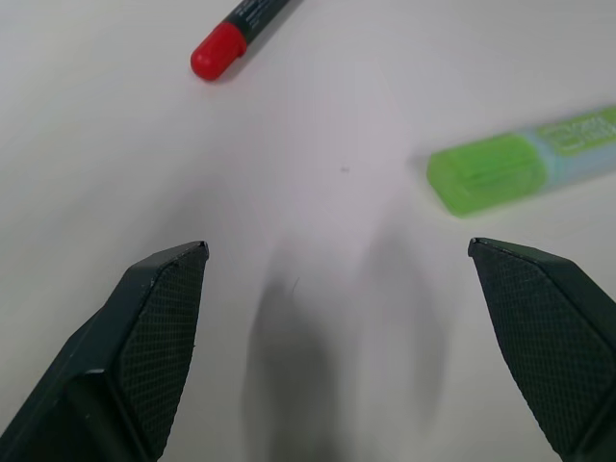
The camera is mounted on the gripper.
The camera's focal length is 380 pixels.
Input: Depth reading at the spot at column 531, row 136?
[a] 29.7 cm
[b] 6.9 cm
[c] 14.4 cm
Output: c
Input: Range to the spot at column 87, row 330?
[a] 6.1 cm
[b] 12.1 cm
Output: a
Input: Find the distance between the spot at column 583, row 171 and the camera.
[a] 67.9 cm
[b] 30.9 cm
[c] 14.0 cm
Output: c
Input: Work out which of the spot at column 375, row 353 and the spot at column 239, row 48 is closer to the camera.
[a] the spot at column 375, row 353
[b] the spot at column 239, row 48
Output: a
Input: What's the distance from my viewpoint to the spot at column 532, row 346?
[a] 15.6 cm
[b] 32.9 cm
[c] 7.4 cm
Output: c
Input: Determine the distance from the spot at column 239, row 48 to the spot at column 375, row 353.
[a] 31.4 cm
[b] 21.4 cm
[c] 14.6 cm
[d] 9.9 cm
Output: c
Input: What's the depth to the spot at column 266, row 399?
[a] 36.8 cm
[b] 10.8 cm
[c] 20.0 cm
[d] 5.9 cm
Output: b
